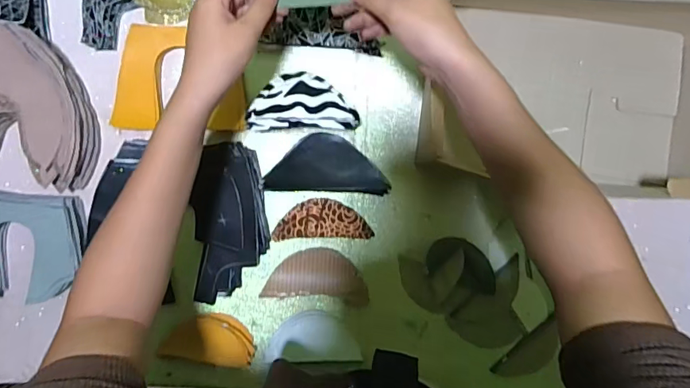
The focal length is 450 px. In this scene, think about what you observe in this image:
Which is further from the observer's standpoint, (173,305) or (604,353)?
(173,305)

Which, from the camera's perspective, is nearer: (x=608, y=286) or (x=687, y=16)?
(x=608, y=286)

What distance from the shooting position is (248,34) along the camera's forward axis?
360 millimetres

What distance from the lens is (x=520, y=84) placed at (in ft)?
1.945

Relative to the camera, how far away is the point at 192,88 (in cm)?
35.5

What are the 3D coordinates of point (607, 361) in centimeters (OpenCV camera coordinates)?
(15.3, 9.8, 27.8)

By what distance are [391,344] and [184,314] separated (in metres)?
0.257

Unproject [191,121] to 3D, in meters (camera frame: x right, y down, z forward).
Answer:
(-0.124, -0.059, 0.360)

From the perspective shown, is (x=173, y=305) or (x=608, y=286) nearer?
(x=608, y=286)

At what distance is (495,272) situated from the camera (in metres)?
0.571

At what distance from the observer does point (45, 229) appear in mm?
515

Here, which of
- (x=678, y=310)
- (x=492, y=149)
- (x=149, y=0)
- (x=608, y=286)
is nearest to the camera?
(x=608, y=286)

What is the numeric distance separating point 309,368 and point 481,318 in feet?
0.722

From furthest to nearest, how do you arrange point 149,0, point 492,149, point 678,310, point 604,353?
point 678,310 > point 149,0 > point 492,149 > point 604,353

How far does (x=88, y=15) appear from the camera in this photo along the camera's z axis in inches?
20.73

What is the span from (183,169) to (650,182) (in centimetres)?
54.6

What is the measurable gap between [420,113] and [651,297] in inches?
12.28

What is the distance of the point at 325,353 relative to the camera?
1.812 feet

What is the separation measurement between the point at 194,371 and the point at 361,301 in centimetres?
22.9

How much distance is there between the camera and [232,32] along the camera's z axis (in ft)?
1.167

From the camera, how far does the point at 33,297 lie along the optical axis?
515 millimetres

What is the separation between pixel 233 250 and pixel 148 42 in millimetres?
271

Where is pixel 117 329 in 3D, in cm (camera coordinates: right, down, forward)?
(-17.1, 10.1, 34.1)
